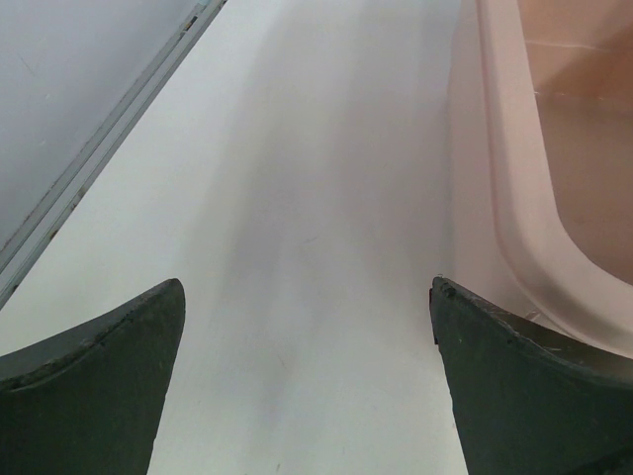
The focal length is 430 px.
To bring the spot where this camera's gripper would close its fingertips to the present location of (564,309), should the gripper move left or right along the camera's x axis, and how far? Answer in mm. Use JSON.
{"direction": "right", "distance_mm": 71}

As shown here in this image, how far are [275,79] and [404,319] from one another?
0.766ft

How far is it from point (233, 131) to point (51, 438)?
284 mm

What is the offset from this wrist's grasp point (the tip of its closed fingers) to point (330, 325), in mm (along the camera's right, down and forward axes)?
(12, 32, 93)

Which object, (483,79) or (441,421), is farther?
(441,421)

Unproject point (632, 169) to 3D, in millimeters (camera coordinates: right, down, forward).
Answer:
(227, -49, 306)

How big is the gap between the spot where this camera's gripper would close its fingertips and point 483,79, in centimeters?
10.1

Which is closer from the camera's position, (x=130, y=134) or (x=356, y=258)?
(x=356, y=258)

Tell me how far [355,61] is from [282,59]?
0.07m

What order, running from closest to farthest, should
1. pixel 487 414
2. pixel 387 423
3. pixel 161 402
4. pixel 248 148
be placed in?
pixel 487 414 < pixel 161 402 < pixel 387 423 < pixel 248 148

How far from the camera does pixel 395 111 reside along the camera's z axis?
1.120 ft

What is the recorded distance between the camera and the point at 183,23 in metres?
0.45

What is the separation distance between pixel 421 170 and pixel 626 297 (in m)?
0.20

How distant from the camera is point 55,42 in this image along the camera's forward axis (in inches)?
12.51

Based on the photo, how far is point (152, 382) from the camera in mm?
116

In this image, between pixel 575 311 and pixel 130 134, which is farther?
pixel 130 134

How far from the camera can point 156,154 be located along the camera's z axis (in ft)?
1.03

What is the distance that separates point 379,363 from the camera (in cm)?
23.1

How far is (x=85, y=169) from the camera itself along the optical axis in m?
0.34

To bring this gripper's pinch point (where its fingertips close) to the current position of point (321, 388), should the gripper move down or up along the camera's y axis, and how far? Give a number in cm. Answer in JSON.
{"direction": "down", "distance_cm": 6.1}

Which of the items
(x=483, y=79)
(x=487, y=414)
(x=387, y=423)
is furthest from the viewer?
(x=387, y=423)

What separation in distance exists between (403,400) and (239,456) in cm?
8.7

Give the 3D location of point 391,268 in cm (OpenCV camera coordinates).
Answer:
(4.6, 1.9, 26.3)

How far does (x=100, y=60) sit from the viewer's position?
0.36 meters

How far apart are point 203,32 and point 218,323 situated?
30.7 cm

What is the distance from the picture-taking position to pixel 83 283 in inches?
10.02

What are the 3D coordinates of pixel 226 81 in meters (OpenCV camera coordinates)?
(-0.078, -0.133, 0.362)
